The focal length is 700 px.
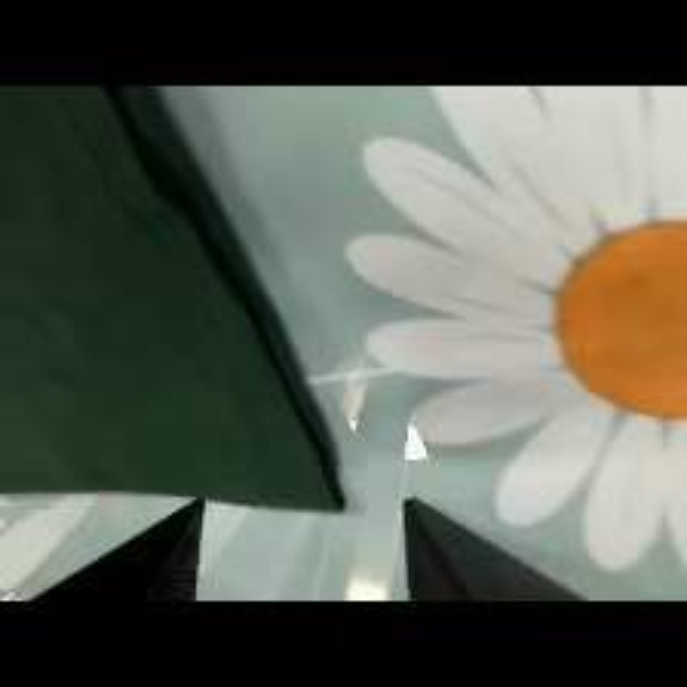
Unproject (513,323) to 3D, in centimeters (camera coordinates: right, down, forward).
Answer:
(4.3, -1.2, 13.9)

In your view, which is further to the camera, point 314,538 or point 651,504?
point 314,538

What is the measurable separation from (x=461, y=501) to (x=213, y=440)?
75 millimetres

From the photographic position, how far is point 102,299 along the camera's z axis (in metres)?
0.195

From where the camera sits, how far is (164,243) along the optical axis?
172 millimetres

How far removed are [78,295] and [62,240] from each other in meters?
0.017

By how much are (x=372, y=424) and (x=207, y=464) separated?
0.213 feet

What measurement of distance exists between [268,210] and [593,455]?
8.7 centimetres

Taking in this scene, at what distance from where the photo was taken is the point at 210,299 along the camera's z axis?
176 mm

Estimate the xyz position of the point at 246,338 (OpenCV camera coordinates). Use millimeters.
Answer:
(-13, -11, 178)

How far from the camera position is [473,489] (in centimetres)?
17.6

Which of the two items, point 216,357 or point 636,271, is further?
point 216,357

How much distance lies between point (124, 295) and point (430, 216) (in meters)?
0.093

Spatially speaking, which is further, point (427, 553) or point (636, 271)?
point (427, 553)

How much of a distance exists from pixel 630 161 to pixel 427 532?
0.096 m

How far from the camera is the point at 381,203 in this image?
13.5cm

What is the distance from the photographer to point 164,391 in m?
0.207

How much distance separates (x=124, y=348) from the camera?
0.669 ft

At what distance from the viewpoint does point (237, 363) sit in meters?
0.186

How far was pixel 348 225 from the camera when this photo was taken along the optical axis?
142mm

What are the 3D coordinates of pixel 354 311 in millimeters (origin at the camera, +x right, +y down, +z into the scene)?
(12, -16, 156)
